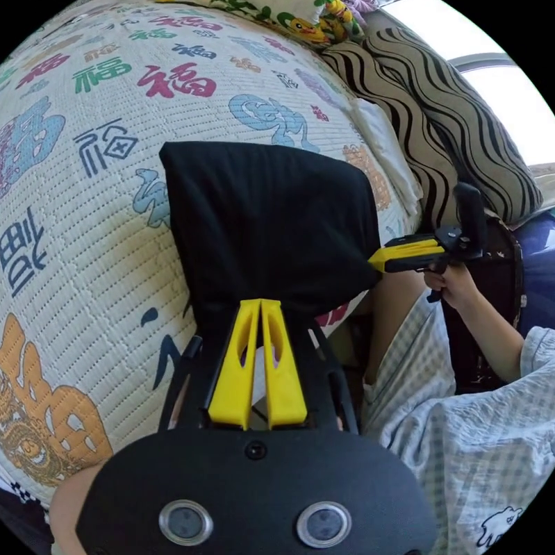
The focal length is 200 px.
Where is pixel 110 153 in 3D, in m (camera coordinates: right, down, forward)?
(-0.161, -0.130, 0.126)

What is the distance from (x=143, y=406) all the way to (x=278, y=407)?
0.15m

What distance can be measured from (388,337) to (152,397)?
0.43 m

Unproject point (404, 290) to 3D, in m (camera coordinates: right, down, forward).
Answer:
(0.280, 0.023, 0.379)

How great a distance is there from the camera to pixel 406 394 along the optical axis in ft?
0.88

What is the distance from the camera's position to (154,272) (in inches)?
5.80

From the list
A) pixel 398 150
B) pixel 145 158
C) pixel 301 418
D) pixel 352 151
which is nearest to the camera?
pixel 301 418

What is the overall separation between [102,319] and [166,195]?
126mm

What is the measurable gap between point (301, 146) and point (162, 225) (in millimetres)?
251

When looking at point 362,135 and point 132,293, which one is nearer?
point 132,293

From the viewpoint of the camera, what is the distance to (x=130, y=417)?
0.370 ft

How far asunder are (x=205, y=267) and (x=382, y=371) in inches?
15.25

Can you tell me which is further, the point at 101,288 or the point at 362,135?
the point at 362,135

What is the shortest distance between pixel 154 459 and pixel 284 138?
1.162 ft

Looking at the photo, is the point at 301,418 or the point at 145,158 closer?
the point at 301,418

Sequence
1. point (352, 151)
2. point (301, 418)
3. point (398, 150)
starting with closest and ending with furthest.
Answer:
point (301, 418), point (352, 151), point (398, 150)

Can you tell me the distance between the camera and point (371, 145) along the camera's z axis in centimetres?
45.9

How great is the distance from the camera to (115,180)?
13.0cm

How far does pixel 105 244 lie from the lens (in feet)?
0.41

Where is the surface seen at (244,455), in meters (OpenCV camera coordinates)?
(-0.008, 0.048, 0.039)

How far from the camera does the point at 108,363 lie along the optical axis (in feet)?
0.37

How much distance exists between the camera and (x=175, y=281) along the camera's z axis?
15.7 cm

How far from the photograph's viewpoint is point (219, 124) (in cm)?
20.0
